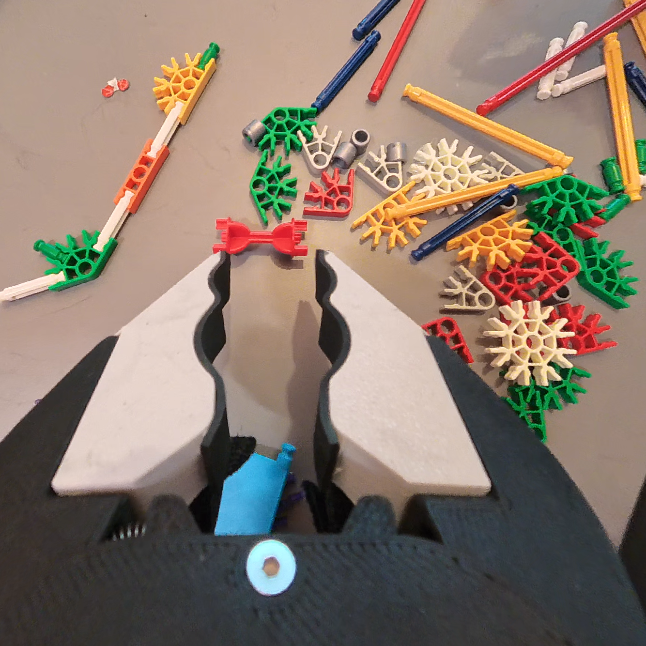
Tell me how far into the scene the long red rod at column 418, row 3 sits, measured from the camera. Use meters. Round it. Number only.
0.20
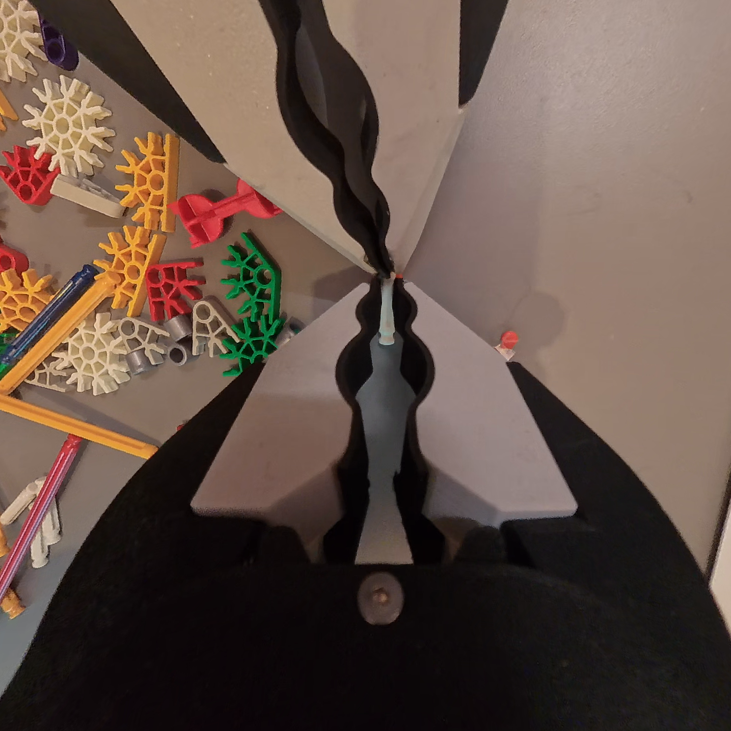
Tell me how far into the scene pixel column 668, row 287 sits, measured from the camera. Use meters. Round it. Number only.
0.13
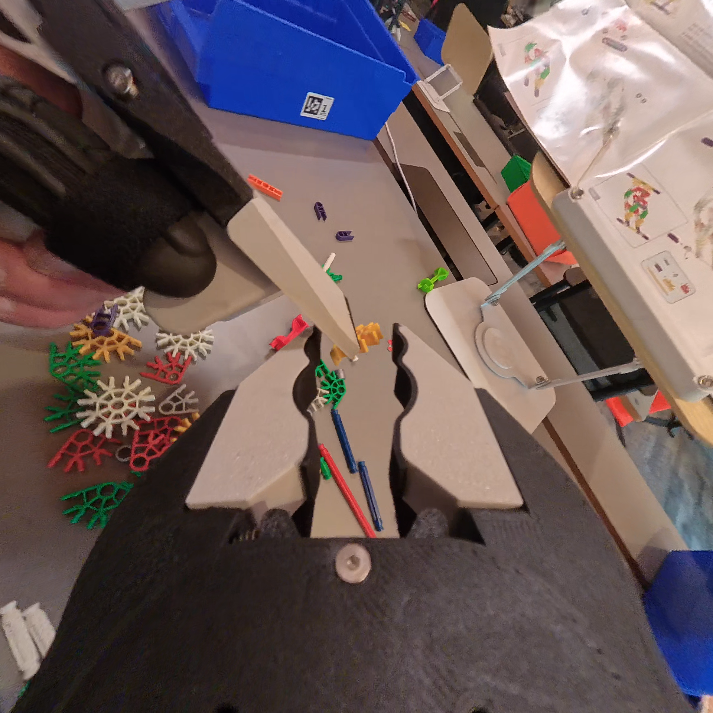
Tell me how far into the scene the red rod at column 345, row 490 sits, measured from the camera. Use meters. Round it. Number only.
0.24
